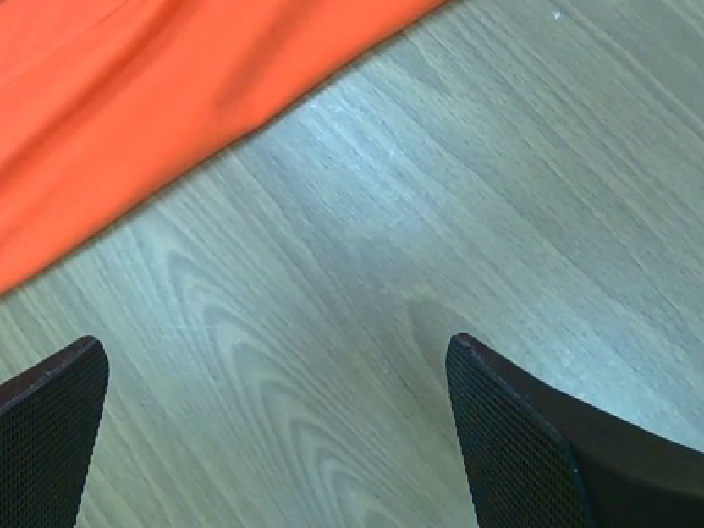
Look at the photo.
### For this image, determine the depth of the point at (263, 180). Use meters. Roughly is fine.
About 0.29 m.

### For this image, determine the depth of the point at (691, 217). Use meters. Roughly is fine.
About 0.26 m.

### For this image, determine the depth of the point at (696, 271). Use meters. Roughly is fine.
About 0.26 m.

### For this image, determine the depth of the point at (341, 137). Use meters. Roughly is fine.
About 0.28 m.

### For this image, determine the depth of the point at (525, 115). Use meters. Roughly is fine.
About 0.27 m.

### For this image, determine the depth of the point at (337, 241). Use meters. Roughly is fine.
About 0.28 m.

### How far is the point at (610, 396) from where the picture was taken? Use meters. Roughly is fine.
About 0.26 m.

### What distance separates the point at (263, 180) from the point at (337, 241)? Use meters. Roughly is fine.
About 0.04 m.

